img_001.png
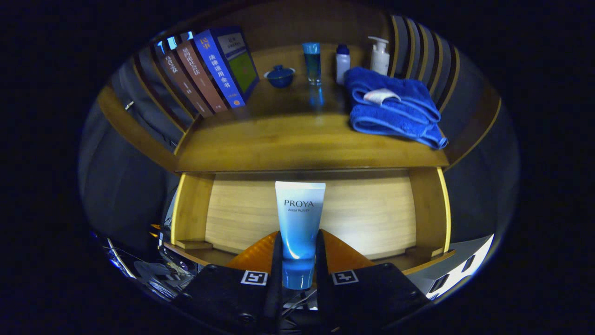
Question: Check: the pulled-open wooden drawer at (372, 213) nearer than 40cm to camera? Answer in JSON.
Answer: {"result": true}

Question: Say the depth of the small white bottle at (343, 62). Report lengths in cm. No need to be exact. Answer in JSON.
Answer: {"result_cm": 24}

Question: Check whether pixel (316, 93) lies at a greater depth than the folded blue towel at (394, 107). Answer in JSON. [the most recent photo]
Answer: {"result": true}

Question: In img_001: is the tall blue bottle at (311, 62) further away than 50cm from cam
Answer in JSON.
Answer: {"result": false}

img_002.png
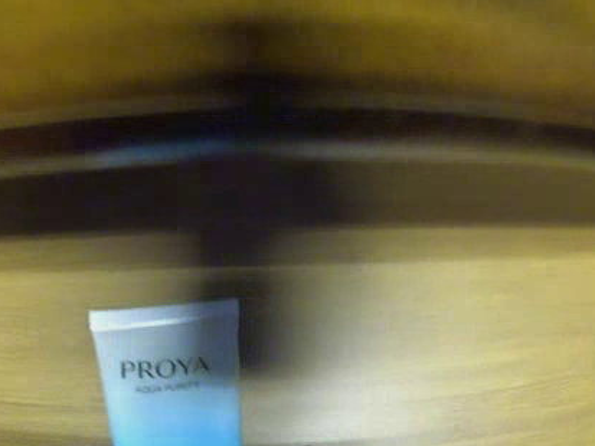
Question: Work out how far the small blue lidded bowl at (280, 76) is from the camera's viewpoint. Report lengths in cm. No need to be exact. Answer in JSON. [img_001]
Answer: {"result_cm": 29}

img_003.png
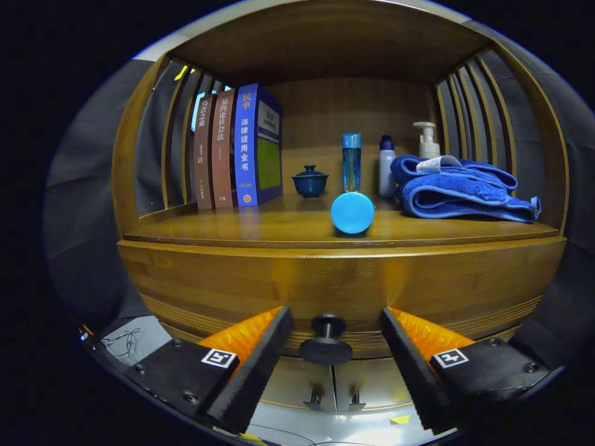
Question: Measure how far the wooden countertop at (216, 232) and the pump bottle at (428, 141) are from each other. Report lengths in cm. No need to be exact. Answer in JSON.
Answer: {"result_cm": 41}

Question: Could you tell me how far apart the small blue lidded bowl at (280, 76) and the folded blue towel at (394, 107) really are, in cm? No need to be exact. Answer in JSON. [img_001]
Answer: {"result_cm": 27}

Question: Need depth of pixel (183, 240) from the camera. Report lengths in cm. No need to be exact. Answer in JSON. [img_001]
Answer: {"result_cm": 22}

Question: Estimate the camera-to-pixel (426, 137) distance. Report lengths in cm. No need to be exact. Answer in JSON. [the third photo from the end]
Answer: {"result_cm": 20}

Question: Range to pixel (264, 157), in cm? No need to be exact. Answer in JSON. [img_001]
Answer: {"result_cm": 24}

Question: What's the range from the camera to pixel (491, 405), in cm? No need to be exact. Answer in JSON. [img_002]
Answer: {"result_cm": 14}

